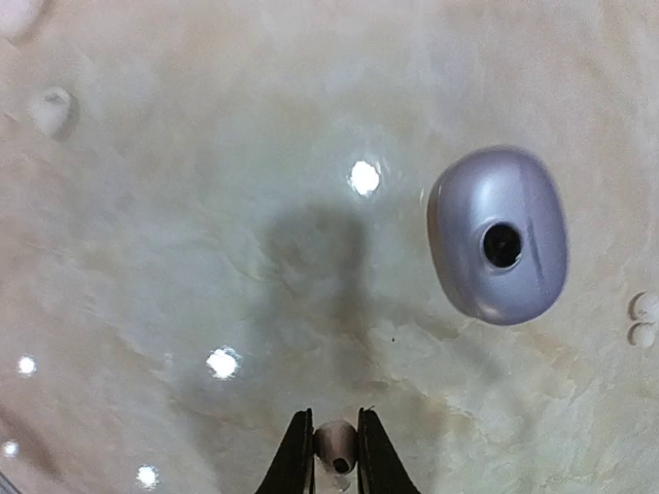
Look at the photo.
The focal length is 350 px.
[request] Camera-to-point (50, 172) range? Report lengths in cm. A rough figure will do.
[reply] 13 centimeters
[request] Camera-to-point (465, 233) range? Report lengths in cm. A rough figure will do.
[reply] 11 centimeters
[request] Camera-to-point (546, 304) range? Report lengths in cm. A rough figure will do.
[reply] 11 centimeters
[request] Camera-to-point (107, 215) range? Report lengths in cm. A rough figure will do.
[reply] 13 centimeters
